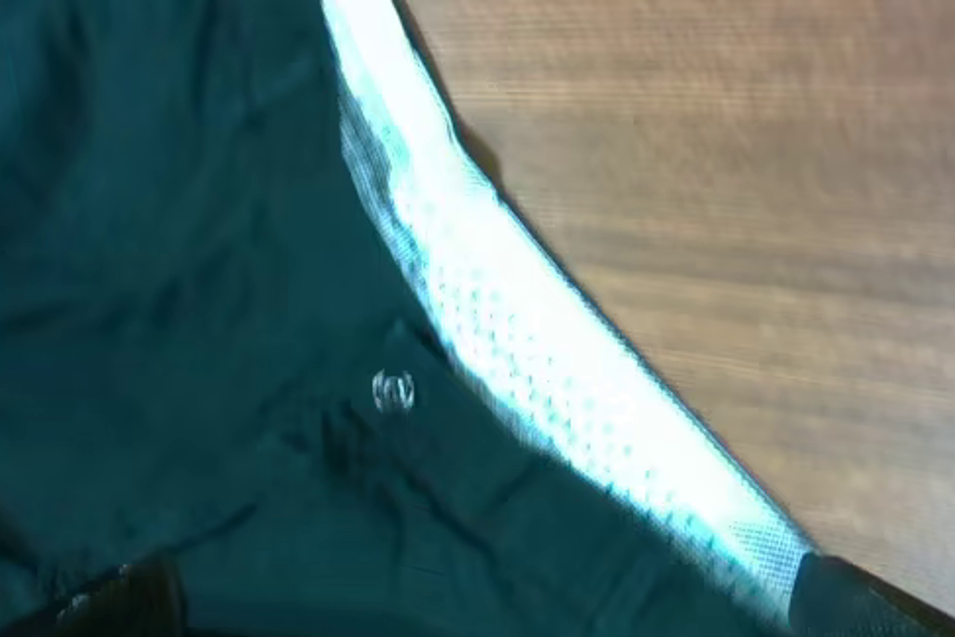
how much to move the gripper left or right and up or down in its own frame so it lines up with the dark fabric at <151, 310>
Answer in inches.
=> In gripper coordinates, pointing the fingers straight at the dark fabric at <151, 310> calls for a shift of 5.8 in to the left and 0.9 in down.
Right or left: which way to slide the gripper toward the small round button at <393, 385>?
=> Hmm, left.
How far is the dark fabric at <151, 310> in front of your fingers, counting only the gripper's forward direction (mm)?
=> 176 mm ahead.
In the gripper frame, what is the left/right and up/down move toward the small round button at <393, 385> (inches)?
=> It's 1.6 in to the left and 1.5 in down in the gripper's frame.
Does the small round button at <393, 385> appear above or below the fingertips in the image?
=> The small round button at <393, 385> appears above the fingertips in the image.
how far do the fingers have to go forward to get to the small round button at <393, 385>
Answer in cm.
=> 13.9 cm.
